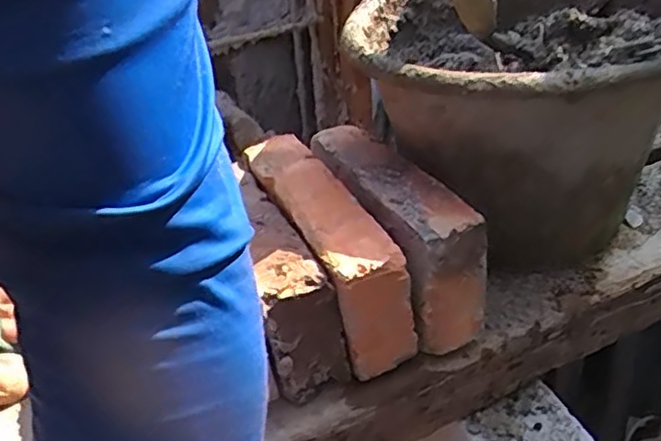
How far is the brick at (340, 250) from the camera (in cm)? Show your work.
Opposite edges: (288, 134), (402, 362)
Real size ~ 17.1 cm
Size in the image = sqrt((402 - 288)**2 + (362 - 134)**2) = 255 px
Focal length ~ 650 px
Distance = focal length * real size / size in the image = 650 * 17.1 / 255 = 43.6 cm
